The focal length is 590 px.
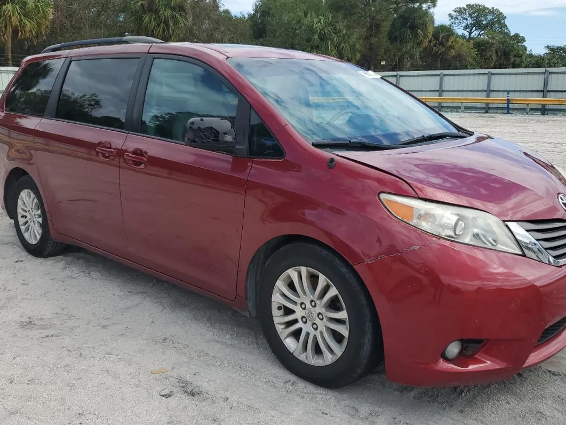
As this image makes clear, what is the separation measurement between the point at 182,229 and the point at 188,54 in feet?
3.63

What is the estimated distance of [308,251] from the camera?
9.54 feet

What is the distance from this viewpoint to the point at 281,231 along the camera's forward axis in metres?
3.01

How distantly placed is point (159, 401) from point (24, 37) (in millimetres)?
26308

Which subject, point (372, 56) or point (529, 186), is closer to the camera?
point (529, 186)

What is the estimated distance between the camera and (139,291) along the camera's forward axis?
4.39m

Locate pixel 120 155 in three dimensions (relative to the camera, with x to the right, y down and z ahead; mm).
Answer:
(-1084, -382, 3939)

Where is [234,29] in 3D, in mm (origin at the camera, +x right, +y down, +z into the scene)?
(-3866, -14548, 46820)

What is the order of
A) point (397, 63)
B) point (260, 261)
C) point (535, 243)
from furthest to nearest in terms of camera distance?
1. point (397, 63)
2. point (260, 261)
3. point (535, 243)

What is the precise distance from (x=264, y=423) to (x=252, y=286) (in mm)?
786

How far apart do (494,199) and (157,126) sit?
6.97 feet

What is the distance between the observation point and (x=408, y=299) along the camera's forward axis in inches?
102

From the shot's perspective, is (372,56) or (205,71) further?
(372,56)

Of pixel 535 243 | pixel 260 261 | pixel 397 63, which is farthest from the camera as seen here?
pixel 397 63

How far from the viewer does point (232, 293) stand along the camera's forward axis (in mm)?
3385

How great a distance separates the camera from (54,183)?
4623 mm

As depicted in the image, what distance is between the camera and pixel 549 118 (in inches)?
829

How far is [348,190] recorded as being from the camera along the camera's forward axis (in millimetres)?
2781

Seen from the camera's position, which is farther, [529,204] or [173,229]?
[173,229]

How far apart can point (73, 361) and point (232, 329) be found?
0.95 metres

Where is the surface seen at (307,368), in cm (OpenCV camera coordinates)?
(12, 80, 306)

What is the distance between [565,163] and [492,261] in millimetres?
8871

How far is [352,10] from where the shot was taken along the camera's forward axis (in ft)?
196
